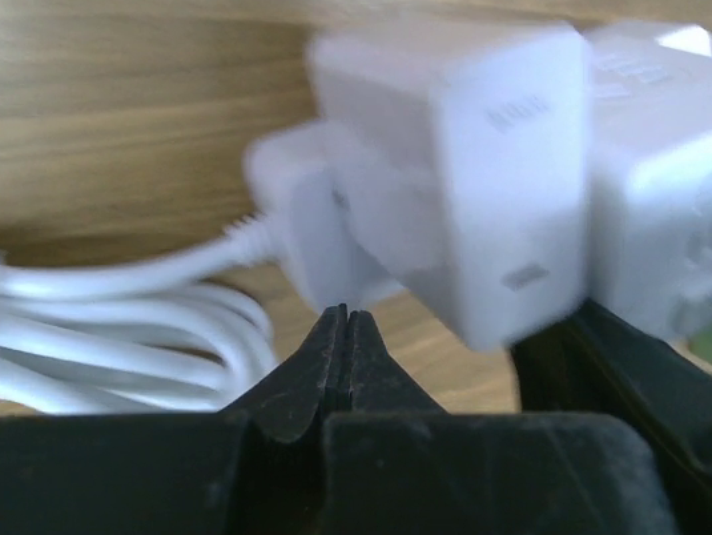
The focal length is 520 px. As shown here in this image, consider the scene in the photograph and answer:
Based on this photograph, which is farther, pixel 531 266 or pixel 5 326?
pixel 5 326

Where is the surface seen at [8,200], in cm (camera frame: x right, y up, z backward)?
(-8.8, 1.7, -13.3)

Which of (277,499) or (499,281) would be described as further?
(499,281)

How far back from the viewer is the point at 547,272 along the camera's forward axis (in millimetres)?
98

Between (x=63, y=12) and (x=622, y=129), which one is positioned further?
(x=63, y=12)

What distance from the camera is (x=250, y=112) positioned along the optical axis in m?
0.148

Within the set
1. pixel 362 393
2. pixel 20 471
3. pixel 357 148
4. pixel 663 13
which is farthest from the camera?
pixel 663 13

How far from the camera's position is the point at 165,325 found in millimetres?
146

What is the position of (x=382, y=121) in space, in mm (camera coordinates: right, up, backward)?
(5, 26, -92)

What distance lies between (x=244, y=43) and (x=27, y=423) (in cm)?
12.6

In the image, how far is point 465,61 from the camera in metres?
0.074

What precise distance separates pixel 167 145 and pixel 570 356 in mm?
115

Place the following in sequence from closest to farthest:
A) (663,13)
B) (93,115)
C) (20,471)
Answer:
(20,471), (93,115), (663,13)

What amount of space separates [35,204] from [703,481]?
153mm

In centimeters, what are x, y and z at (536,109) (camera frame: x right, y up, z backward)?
(2.8, 2.5, -8.0)

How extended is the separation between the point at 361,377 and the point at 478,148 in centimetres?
4.4

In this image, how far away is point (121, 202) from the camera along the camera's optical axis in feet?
0.476

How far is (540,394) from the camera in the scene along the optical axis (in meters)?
0.123

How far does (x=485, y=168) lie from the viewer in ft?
0.266

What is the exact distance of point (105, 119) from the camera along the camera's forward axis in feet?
0.440

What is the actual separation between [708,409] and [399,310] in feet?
0.442

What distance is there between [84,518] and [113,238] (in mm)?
131

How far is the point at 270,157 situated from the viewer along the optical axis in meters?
0.140
